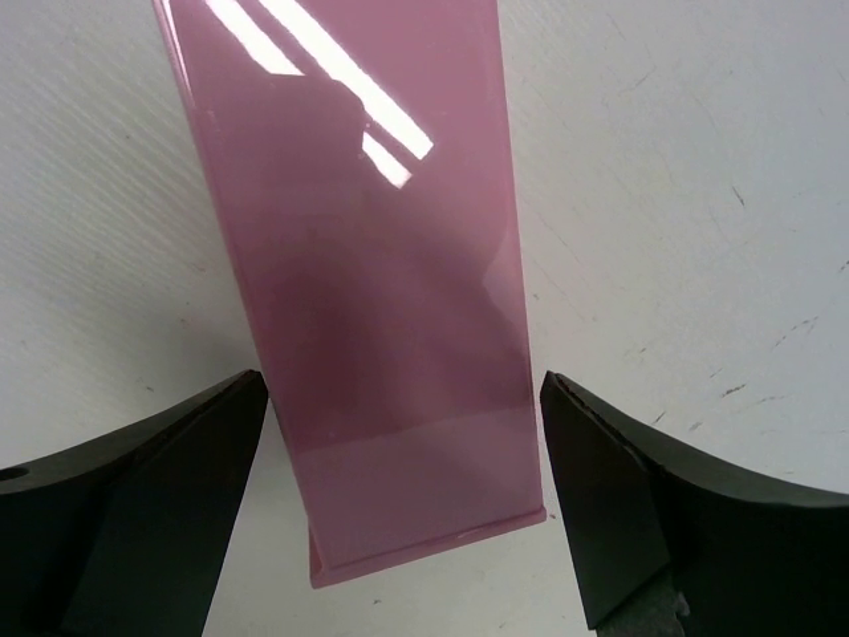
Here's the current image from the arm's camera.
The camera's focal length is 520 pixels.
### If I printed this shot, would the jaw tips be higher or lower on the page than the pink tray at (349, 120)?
Lower

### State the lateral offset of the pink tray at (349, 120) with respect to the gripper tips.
Left: 11 mm

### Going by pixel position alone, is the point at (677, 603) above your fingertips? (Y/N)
N

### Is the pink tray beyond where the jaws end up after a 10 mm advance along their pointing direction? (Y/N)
Y

